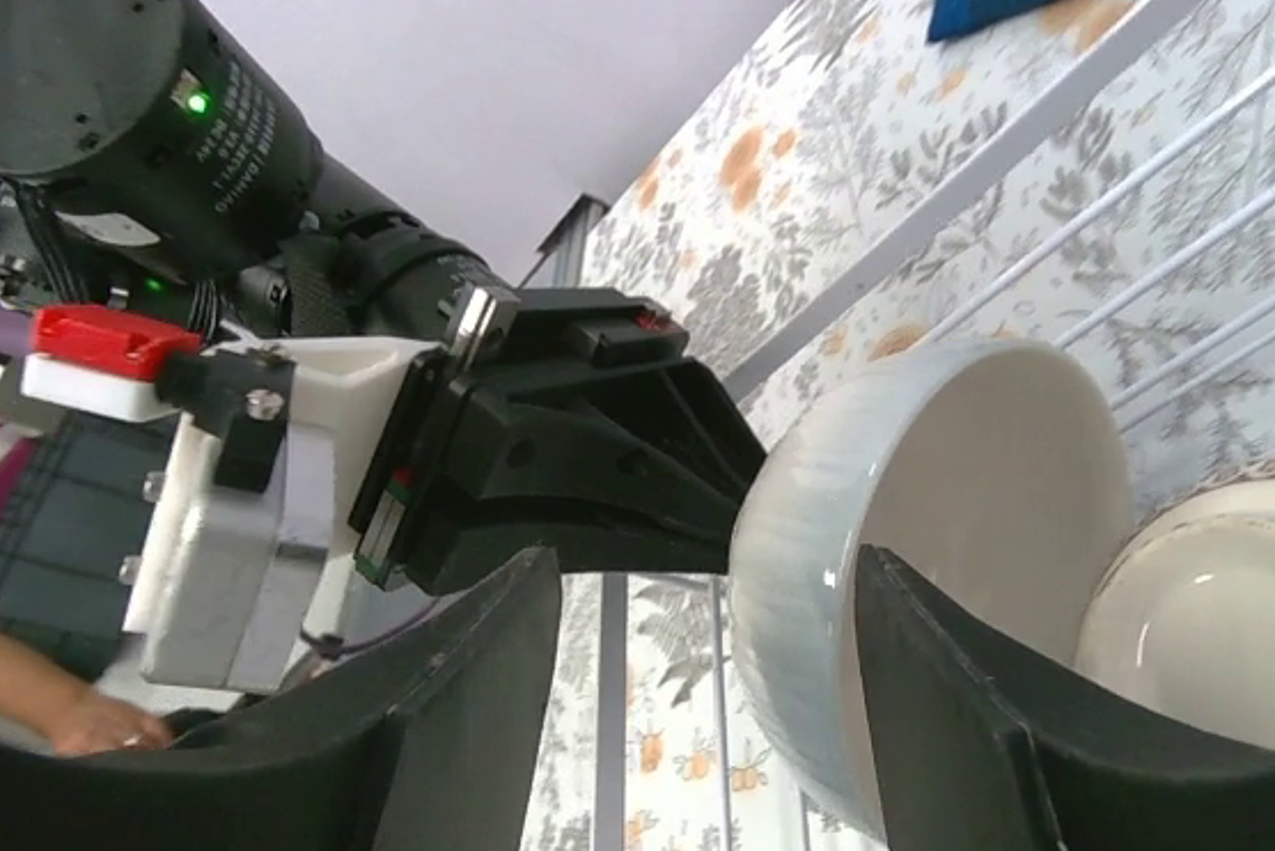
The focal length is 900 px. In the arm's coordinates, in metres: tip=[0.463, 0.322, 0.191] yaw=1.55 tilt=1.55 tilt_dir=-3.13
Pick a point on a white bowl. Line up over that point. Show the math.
White bowl: at (971, 459)
Spot straight below the gripper: (795, 602)
Offset right in the picture ≈ 0.023 m
Offset up in the picture ≈ 0.032 m
Picture right, in the arm's axes = (cos(yaw), sin(yaw)) = (cos(1.55), sin(1.55)) = (0.021, 1.000)
Picture up, in the arm's axes = (-sin(yaw), cos(yaw)) = (-1.000, 0.021)
Move = offset right × picture right + offset up × picture up = 0.023 × (0.021, 1.000) + 0.032 × (-1.000, 0.021) = (-0.032, 0.024) m
Target = tip + move = (0.463, 0.322) + (-0.032, 0.024) = (0.431, 0.346) m
Length of the move = √((-0.032)² + 0.024²) = 0.040 m
Lined up before moving (within 0.02 m)? 0.040 ≥ 0.02, so no
